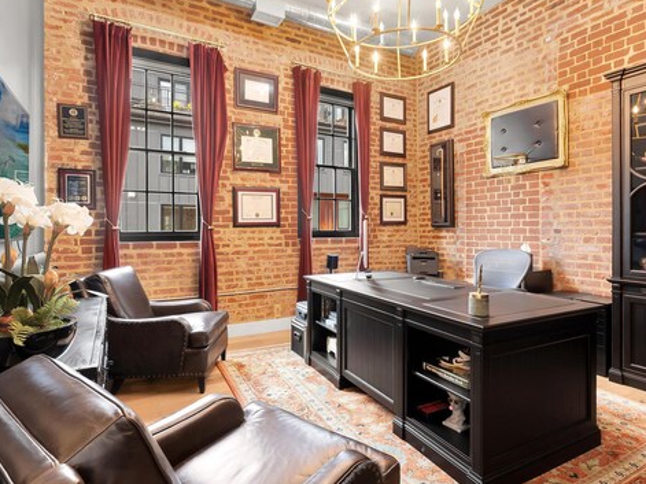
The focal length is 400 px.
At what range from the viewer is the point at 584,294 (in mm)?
3558

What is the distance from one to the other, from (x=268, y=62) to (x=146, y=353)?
3.39 m

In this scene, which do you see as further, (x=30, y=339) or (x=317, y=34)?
(x=317, y=34)

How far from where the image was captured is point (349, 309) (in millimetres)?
2942

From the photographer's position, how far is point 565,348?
2070 millimetres

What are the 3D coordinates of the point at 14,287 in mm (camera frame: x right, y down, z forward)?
(-1074, 155, 1451)

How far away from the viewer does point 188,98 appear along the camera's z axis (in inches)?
177

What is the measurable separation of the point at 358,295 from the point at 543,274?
6.98 feet

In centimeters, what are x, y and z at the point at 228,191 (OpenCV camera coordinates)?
(-104, -57, 446)

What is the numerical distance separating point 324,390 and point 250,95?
3.27 m

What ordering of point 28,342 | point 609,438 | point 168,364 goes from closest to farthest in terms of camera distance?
point 28,342
point 609,438
point 168,364

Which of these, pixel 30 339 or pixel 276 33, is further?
pixel 276 33

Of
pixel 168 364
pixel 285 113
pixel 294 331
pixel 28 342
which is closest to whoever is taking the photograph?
pixel 28 342

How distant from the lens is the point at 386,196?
5425 millimetres

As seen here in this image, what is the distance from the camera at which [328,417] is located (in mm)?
2654

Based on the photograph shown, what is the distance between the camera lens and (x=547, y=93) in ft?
12.5

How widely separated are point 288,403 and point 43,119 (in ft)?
10.9

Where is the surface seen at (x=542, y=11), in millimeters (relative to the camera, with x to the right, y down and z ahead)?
(2263, -2374, 3875)

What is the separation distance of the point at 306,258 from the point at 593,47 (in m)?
3.60

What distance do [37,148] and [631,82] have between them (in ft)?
16.1

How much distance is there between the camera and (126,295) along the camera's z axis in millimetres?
3303

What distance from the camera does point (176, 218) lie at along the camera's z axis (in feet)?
14.7

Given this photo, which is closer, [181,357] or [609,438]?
[609,438]
